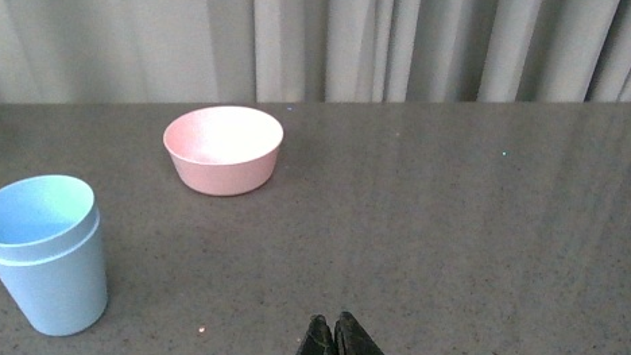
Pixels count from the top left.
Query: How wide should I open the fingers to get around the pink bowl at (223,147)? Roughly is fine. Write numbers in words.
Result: four inches
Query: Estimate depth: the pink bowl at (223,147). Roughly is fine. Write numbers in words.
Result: twenty-three inches
